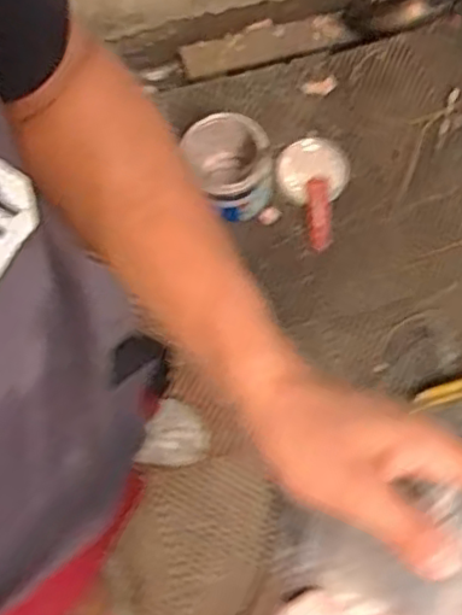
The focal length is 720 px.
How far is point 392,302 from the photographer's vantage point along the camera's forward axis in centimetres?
151.3

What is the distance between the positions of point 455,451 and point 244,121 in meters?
1.096

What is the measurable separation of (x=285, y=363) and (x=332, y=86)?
132.1 centimetres

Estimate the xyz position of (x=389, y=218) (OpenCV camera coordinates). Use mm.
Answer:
(349, -194, 1552)

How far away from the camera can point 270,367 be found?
37.8 cm

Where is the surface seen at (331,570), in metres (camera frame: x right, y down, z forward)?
(0.053, 0.134, 0.390)

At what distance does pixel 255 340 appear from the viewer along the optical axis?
38.6 cm

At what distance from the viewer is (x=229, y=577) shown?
142.9cm

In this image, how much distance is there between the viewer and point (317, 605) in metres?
0.384

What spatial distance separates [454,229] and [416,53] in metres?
0.425

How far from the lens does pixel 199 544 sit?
1452 mm

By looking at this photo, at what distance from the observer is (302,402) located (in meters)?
0.367

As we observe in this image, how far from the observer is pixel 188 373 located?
4.924 feet

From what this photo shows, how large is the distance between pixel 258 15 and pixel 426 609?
61.68 inches

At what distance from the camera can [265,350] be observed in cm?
38.3

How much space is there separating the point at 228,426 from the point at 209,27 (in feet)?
3.072

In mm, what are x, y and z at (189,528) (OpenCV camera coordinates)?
(-68, 411, 1462)
